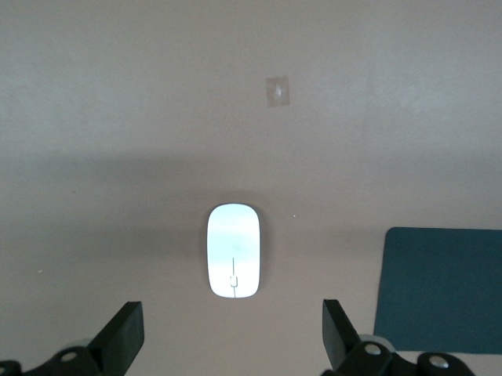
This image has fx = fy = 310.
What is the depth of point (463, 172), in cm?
33.3
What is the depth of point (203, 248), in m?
0.35
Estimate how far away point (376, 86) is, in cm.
31.6
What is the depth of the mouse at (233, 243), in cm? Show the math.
True span ≈ 11.1 cm
Edges: (233, 204), (233, 298)
Span in the image = 298 - 204 = 94 px
Distance from the camera = focal length × true span / span in the image = 310 × 11.1 / 94 = 36.6 cm
